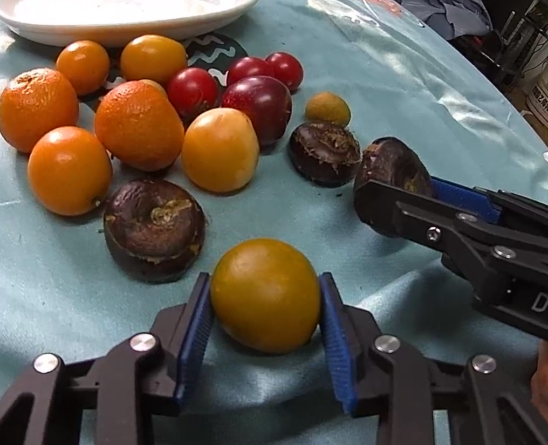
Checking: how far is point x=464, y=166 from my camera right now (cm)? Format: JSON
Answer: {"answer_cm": 22.6}
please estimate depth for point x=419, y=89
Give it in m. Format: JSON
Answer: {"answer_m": 0.281}
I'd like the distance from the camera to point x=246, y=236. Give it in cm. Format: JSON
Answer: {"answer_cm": 14.9}
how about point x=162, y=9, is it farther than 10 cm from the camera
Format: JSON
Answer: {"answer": true}
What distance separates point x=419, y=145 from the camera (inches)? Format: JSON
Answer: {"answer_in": 8.9}
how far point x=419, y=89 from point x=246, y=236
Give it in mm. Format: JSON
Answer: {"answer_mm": 242}
